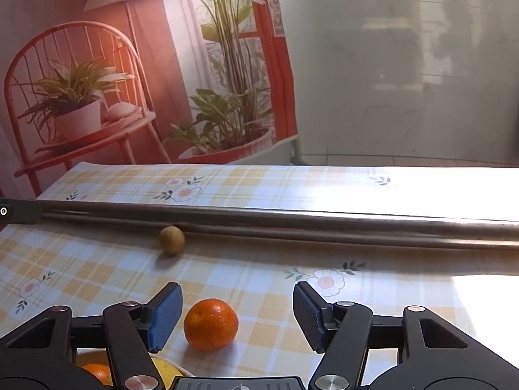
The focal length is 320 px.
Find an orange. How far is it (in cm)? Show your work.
Location: (211, 324)
Endpoints: (202, 299), (219, 350)
Apparent span = sqrt((219 - 202)**2 + (350 - 299)**2) = 54 px
True span ~ 3.7 cm
Distance = focal length * true span / apparent span = 320 * 3.7 / 54 = 21.9 cm
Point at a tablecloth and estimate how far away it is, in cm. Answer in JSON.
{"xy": [382, 300], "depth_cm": 22.5}
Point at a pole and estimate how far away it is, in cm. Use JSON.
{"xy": [296, 224], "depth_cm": 28.7}
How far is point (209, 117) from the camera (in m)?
0.998
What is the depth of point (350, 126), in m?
1.278
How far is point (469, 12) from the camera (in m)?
0.806
